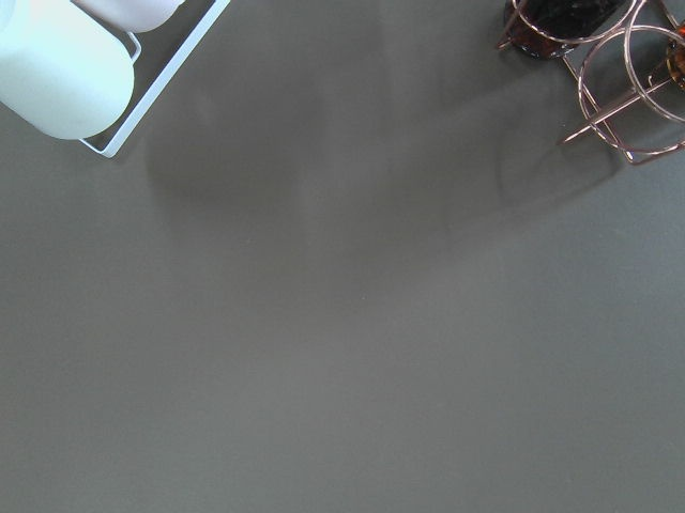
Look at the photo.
Distance of the point at (192, 57) from camera < 97cm?
Options: Yes | No
Answer: Yes
Does the point at (512, 288) fall at a range of less than 59cm from the camera?
Options: No | Yes
Answer: Yes
Give the depth of the point at (440, 470) relative to the camera.
Options: 12.9cm | 37.6cm | 22.0cm
Answer: 37.6cm
Depth to the point at (452, 176), please.
Options: 15.1cm | 9.4cm | 38.6cm | 24.1cm
Answer: 38.6cm
At what distance from the camera does the point at (482, 91) appear?
Options: 66.6cm | 22.7cm | 13.2cm | 38.9cm
Answer: 38.9cm
